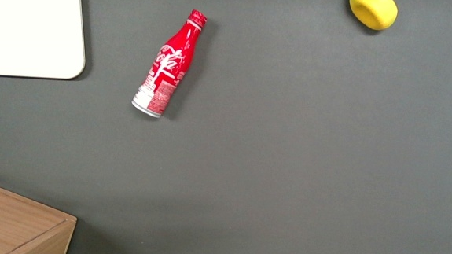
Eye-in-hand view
[request] width of the coke bottle?
[A] 52 millimeters
[B] 115 millimeters
[reply] A
[request] Estimate the distance from the camera to the beige tray.
[A] 264 millimeters
[B] 1976 millimeters
[C] 516 millimeters
[D] 1010 millimeters
[reply] C
[request] Need to know how long the coke bottle is before moving on.
[A] 187 millimeters
[B] 383 millimeters
[reply] A
